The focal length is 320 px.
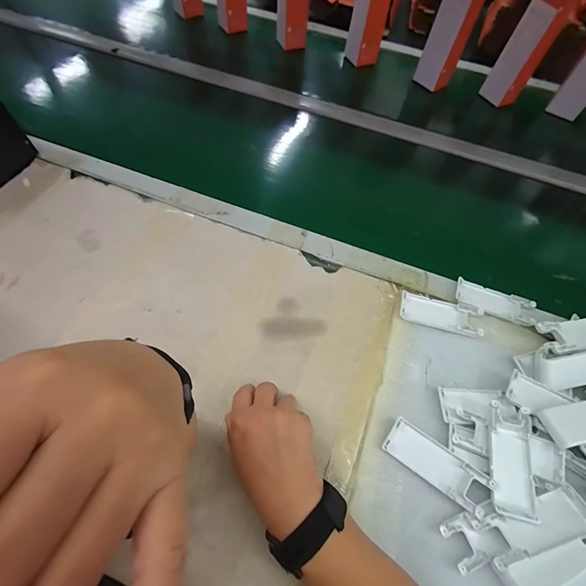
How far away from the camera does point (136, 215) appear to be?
0.494 meters

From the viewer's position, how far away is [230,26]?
77.8 cm

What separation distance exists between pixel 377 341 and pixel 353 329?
0.107 feet

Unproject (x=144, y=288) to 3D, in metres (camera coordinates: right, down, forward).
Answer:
(-0.202, -0.007, 0.440)

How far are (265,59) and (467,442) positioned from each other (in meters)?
0.959

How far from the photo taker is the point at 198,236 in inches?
19.02

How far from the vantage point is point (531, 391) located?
0.362m

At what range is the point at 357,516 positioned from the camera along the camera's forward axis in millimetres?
320

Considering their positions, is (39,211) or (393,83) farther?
(393,83)

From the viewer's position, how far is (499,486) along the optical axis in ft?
1.064

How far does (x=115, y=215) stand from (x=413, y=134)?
0.560 metres

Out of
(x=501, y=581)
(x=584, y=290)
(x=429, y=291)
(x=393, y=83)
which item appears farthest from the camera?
(x=584, y=290)

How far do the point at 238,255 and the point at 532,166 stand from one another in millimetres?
597

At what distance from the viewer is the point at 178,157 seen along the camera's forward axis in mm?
932

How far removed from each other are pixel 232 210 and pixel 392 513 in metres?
0.442

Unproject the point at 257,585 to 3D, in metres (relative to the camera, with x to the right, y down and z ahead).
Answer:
(-0.032, 0.263, 0.291)

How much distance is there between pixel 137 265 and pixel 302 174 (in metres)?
0.720

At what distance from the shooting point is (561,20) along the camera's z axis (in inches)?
22.45

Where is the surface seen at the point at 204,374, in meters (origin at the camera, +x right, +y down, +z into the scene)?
(-0.105, 0.097, 0.386)

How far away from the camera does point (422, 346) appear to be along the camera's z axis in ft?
1.358

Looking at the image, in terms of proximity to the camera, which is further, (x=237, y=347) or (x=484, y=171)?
(x=484, y=171)

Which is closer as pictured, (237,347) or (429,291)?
(237,347)

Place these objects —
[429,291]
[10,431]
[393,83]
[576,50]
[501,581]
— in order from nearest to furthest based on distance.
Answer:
[10,431] → [501,581] → [429,291] → [576,50] → [393,83]
